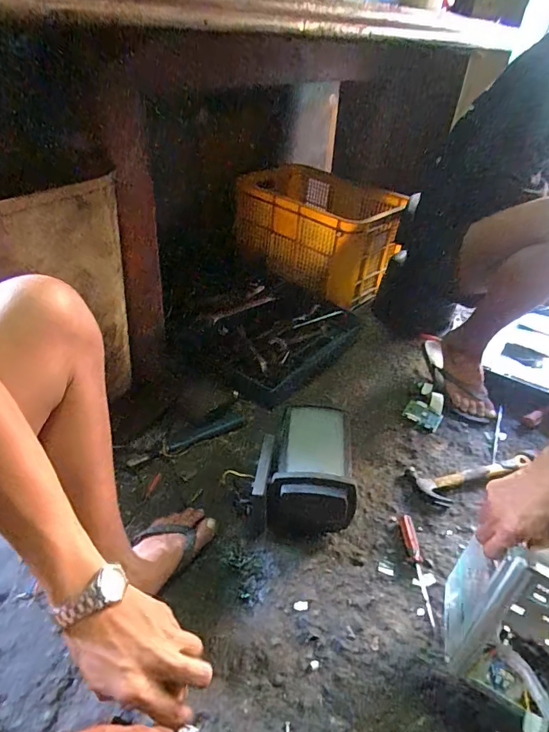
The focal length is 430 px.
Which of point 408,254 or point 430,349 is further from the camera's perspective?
point 408,254

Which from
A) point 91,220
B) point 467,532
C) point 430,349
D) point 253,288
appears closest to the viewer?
point 91,220

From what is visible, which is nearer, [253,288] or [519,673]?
[519,673]

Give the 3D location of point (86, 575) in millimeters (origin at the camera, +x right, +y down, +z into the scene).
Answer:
(-173, 193, 399)

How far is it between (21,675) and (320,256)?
3.798 ft

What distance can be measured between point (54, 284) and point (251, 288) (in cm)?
84.5

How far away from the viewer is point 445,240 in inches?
46.82

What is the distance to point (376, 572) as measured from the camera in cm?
75.3

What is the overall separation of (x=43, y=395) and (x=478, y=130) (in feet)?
3.808

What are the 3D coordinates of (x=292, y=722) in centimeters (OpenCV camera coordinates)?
(2.4, 47.7, 58.1)

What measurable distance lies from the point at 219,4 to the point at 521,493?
0.685 meters

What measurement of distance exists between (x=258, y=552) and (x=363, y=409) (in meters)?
0.432

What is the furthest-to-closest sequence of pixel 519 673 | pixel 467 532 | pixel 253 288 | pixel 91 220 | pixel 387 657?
1. pixel 253 288
2. pixel 467 532
3. pixel 91 220
4. pixel 387 657
5. pixel 519 673

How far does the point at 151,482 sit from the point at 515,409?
2.847 feet

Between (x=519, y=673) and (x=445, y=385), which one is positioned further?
(x=445, y=385)

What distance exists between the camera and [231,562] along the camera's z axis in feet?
2.448

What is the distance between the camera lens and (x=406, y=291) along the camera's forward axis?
4.480ft

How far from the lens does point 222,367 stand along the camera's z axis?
3.609ft

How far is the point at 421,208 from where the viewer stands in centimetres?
119.0

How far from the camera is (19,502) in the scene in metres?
0.376

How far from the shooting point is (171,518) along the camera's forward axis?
30.34 inches

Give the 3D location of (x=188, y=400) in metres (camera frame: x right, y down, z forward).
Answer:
(-0.204, 0.081, 1.024)

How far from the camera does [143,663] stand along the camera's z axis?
14.89 inches
